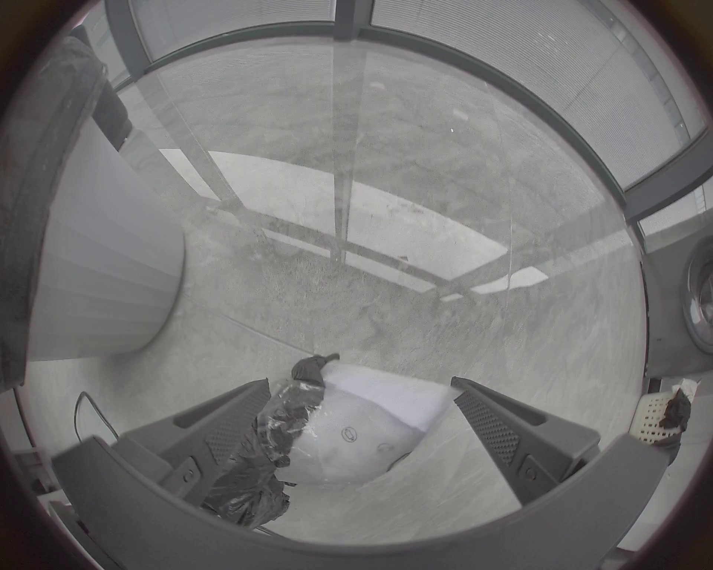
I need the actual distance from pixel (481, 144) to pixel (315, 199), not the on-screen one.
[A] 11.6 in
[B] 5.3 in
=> A
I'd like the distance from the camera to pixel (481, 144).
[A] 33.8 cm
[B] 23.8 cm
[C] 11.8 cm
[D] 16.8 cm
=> B
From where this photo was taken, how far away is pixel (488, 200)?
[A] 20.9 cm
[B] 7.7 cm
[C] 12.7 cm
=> A
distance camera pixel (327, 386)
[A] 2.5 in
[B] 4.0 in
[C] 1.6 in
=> B
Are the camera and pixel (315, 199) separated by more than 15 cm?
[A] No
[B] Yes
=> B
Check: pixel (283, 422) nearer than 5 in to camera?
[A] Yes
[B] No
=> A
